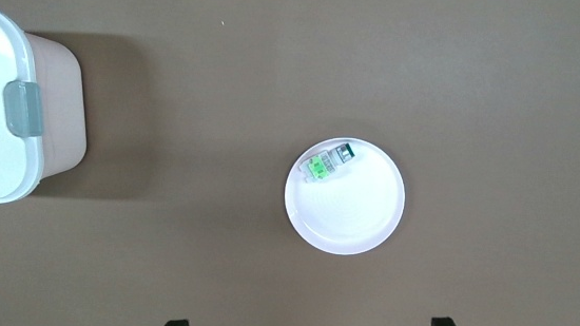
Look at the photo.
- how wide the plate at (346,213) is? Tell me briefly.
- Looks like 18.4 centimeters.
